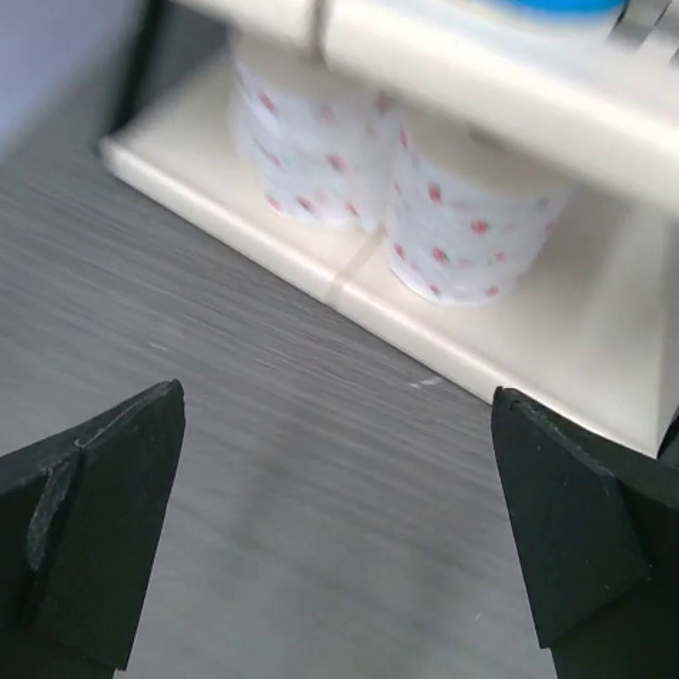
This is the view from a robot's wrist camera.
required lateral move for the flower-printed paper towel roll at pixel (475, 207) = Right
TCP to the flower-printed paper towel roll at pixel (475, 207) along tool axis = 0.160 metres
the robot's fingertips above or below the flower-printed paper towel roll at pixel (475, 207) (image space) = Below
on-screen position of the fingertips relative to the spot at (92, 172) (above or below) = Below
